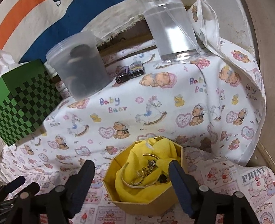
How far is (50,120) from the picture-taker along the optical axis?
0.694 feet

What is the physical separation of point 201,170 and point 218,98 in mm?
114

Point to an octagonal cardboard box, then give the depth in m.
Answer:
[144, 205], 0.119 m

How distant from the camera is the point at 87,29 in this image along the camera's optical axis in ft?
0.692

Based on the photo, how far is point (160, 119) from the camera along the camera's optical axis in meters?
0.196

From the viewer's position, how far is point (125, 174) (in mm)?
188

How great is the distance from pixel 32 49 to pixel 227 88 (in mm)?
408

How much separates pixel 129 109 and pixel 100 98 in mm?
46

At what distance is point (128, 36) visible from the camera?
0.317 m

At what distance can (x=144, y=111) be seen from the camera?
190mm

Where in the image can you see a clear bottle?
[173,24]

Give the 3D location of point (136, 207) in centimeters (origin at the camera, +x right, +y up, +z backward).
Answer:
(0.0, -11.0, -12.5)

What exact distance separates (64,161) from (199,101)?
0.314 meters

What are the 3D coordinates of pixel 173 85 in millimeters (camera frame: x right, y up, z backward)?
(49, 36, -172)

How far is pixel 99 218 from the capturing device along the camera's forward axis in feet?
0.499

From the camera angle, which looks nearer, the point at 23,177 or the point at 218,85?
the point at 218,85

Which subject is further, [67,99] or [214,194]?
[67,99]

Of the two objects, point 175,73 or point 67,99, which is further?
point 67,99

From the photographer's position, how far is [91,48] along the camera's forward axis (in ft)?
0.620
